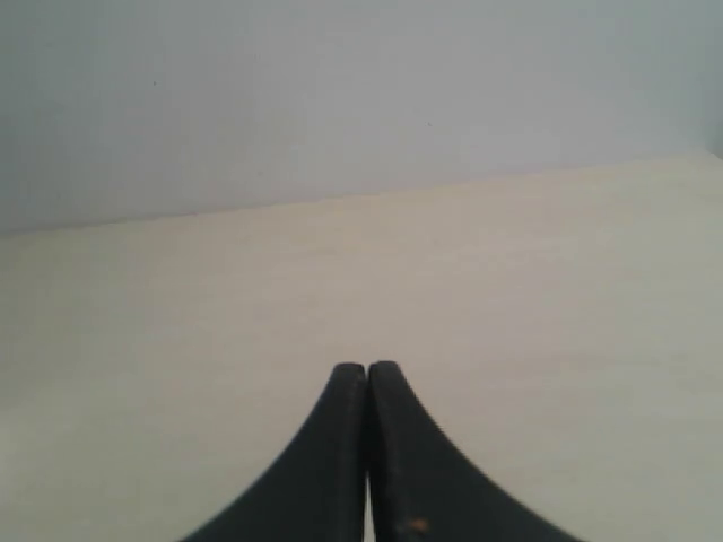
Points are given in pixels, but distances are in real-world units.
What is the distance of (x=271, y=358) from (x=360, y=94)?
0.336 metres

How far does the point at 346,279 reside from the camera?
51.7cm

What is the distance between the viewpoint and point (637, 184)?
62.0 centimetres

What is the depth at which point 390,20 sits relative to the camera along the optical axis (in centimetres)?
59.1

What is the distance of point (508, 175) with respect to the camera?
2.246 ft

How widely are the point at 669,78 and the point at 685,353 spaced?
1.245 feet

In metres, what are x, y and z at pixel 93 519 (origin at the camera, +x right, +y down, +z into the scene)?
(-0.153, 0.155, 0.322)

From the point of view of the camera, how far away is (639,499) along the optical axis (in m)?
0.298

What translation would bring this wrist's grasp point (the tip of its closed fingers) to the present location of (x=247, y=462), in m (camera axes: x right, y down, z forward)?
(-0.071, 0.097, 0.226)

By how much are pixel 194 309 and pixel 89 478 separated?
0.176m

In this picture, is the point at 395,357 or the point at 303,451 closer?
the point at 303,451

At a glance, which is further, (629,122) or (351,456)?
(629,122)

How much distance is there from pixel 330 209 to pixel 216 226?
0.134m

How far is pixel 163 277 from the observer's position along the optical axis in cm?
55.8

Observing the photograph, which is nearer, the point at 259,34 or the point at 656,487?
the point at 656,487

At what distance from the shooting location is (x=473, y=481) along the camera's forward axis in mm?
74

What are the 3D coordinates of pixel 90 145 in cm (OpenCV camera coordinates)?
(-31.5, -12.3, 65.7)

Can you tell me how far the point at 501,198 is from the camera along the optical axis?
629 millimetres

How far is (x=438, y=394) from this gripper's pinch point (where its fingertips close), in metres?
0.270

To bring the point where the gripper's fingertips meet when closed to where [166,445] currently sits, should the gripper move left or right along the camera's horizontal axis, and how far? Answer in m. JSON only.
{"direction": "left", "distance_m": 0.127}

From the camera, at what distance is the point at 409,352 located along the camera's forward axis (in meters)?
0.417

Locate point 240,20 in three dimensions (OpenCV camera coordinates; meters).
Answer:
(-0.126, -0.241, 0.589)

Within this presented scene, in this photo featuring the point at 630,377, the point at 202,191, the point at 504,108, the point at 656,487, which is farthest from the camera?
the point at 202,191

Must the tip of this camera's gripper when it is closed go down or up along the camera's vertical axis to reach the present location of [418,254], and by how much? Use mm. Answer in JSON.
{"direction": "up", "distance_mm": 29}

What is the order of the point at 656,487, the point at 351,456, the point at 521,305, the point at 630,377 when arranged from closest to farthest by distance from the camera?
the point at 351,456 < the point at 656,487 < the point at 630,377 < the point at 521,305

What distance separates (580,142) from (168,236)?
1.620ft

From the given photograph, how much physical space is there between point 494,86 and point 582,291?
27.9 centimetres
